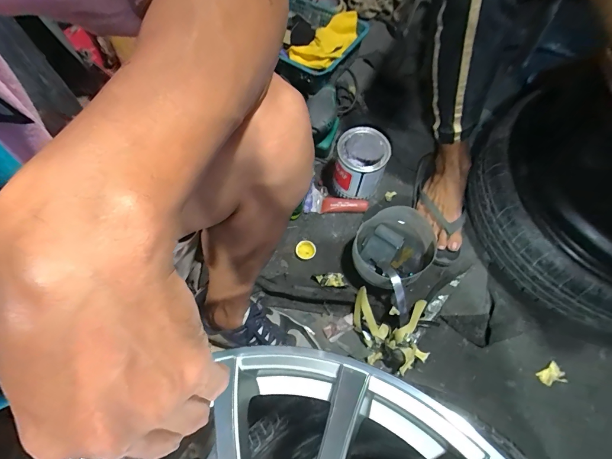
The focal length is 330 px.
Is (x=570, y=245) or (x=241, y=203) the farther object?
(x=570, y=245)

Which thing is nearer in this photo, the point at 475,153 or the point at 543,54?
the point at 475,153

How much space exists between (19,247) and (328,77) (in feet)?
2.621

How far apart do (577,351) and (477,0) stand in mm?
620

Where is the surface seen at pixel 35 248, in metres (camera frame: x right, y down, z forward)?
(-0.085, 0.006, 0.103)

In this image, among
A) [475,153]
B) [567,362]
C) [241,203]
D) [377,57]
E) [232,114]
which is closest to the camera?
[232,114]

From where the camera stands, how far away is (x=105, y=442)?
0.130m

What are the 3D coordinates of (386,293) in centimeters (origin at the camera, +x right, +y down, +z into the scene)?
(16.3, 12.9, 66.5)

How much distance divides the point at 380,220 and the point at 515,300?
32.2cm

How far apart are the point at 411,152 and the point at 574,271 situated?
0.408 meters

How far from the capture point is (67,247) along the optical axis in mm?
105

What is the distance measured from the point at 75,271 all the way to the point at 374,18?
119.1 centimetres

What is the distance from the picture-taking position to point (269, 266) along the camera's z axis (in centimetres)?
68.8

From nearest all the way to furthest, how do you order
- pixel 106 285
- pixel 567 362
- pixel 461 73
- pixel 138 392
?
1. pixel 106 285
2. pixel 138 392
3. pixel 461 73
4. pixel 567 362

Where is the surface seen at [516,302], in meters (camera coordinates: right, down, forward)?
(0.431, 0.150, 0.674)

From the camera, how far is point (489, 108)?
0.855m

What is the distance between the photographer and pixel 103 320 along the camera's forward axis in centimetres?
11.1

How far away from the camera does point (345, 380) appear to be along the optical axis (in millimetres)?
286

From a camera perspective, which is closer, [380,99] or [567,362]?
[567,362]

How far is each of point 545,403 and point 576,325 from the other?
168mm

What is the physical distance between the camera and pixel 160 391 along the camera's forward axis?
0.137m

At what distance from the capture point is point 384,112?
1.006m

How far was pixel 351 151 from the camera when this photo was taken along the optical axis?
29.11 inches
